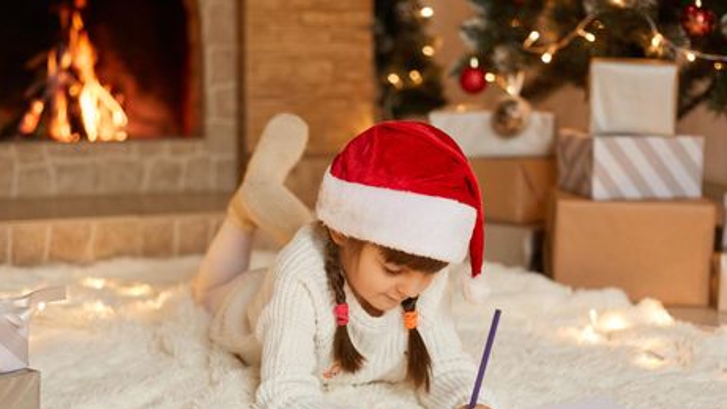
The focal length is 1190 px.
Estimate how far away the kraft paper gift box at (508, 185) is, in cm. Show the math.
Opposite edges: (471, 164), (555, 164)
Actual size ≈ 18.5 cm
Size in pixels = 555 − 471 = 84 px
Distance = focal length × actual size ÷ size in pixels = 1190 × 18.5 ÷ 84 = 262.1 cm
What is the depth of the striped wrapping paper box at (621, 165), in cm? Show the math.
Opposite edges: (556, 163), (703, 169)
Actual size ≈ 29.0 cm
Size in pixels = √((703 − 556)² + (169 − 163)²) = 147 px
Distance = focal length × actual size ÷ size in pixels = 1190 × 29.0 ÷ 147 = 234.8 cm
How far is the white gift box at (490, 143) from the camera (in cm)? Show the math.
Opposite edges: (427, 121), (554, 121)
Actual size ≈ 28.4 cm
Size in pixels = 554 − 427 = 127 px
Distance = focal length × actual size ÷ size in pixels = 1190 × 28.4 ÷ 127 = 266.1 cm
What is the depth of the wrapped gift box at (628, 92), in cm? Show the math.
Opposite edges: (588, 97), (677, 97)
Actual size ≈ 17.6 cm
Size in pixels = 677 − 588 = 89 px
Distance = focal length × actual size ÷ size in pixels = 1190 × 17.6 ÷ 89 = 235.3 cm
